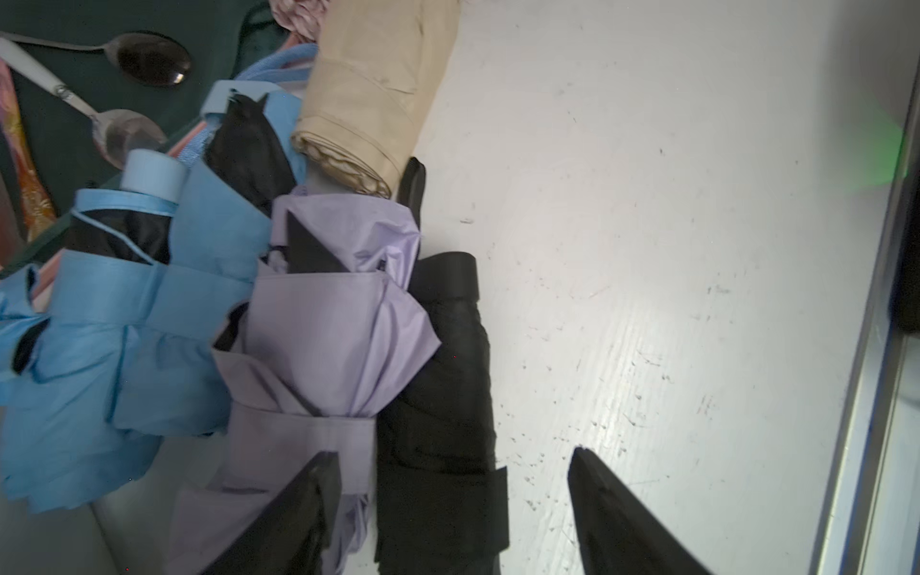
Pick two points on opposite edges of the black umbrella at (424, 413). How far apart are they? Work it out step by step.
Real size ≈ 5.3 cm
Endpoints: (380, 413), (492, 413)
Apparent size = 492 - 380 = 112 px
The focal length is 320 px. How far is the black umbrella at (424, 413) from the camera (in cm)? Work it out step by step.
Distance from the camera = focal length * real size / apparent size = 320 * 5.3 / 112 = 15.1 cm
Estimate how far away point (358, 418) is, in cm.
14.1
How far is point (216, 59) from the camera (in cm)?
23.2
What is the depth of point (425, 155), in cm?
21.6
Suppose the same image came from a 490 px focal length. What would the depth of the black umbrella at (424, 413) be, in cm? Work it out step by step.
Distance from the camera = focal length * real size / apparent size = 490 * 5.3 / 112 = 23.2 cm
